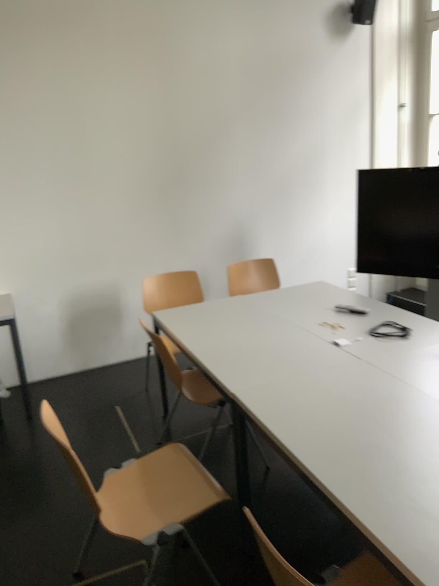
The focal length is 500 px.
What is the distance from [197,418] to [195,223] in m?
1.70

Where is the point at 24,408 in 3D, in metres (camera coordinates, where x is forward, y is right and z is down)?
(3.48, -1.36, 0.81)

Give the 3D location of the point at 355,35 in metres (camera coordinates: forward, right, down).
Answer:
(4.35, 1.19, -2.26)

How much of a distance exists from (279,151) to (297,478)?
2.84 m

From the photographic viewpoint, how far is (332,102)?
4.44m

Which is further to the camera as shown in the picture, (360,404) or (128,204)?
(128,204)

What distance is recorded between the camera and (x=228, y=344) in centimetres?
239

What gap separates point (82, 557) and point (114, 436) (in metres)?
0.93

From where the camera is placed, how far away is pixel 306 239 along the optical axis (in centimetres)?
466

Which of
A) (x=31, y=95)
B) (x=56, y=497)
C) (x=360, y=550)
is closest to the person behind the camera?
(x=360, y=550)

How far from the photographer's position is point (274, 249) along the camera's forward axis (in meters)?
4.54

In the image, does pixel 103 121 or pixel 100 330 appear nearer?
pixel 103 121

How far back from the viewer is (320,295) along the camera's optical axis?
3.03m

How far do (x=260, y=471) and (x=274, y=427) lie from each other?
1.07 metres

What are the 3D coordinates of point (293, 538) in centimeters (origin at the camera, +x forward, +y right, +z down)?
(209, 31, 102)

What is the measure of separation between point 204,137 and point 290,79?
0.93 metres

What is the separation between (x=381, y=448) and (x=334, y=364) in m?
0.62

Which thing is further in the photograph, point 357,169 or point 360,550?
point 357,169

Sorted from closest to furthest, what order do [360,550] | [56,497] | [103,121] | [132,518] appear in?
1. [132,518]
2. [360,550]
3. [56,497]
4. [103,121]

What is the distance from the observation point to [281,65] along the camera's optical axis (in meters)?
4.16

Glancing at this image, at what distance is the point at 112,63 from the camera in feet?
11.8

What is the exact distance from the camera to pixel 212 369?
2.12 meters

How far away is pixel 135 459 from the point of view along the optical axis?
2.04 m
